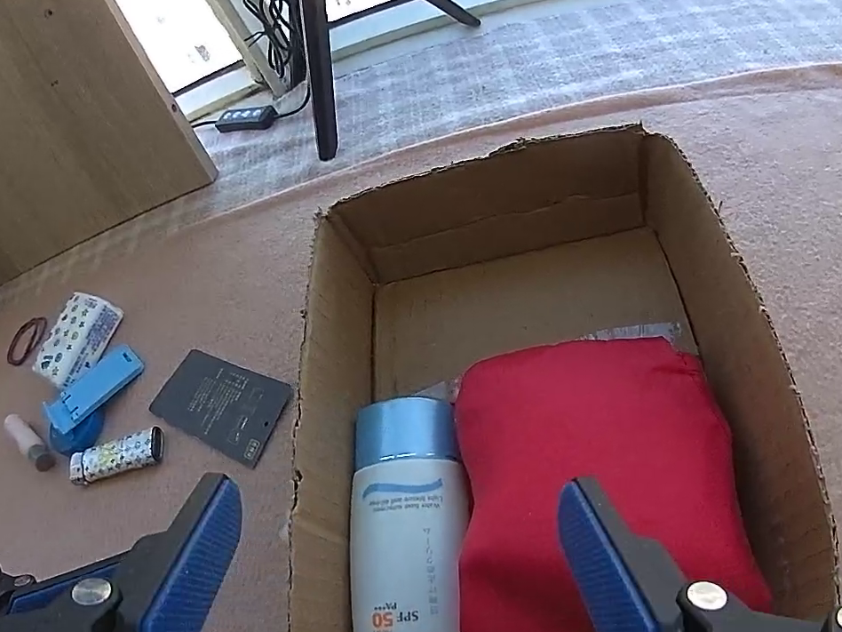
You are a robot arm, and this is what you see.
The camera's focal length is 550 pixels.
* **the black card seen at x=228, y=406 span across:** 4.8 centimetres
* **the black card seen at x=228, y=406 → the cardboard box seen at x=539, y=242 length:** 19.4 centimetres
